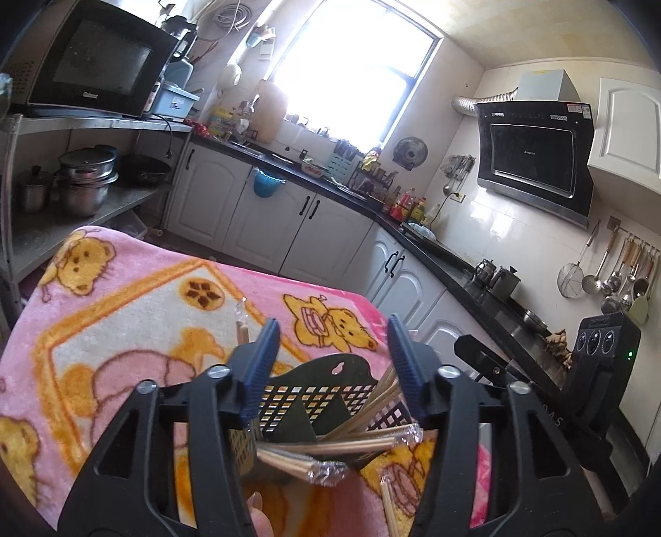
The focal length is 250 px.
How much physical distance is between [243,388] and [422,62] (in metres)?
2.696

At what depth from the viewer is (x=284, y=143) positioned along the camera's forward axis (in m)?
1.808

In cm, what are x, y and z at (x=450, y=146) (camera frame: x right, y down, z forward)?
(110.5, -107.1, 196.3)

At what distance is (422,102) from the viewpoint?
1.805 m

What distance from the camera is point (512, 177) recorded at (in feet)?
3.798

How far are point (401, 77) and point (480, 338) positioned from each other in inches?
87.12

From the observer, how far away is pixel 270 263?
1.618 m

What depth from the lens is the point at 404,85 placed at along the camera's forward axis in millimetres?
1814

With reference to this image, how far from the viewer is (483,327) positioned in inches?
26.27

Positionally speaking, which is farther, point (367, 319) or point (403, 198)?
point (403, 198)

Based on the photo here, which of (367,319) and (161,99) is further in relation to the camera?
(161,99)

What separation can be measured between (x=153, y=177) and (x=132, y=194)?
171 mm

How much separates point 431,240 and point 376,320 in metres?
0.896

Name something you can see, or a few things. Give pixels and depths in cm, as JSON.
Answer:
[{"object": "dark perforated utensil basket", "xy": [314, 393], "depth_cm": 23.3}, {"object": "pink bear-print blanket", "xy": [124, 298], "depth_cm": 30.7}]

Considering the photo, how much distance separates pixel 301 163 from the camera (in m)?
1.838

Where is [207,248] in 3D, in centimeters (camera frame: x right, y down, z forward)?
(-78.4, -9.8, 149.9)

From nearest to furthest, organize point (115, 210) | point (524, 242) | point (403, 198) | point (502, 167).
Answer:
point (115, 210) < point (524, 242) < point (502, 167) < point (403, 198)

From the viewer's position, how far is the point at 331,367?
0.726ft
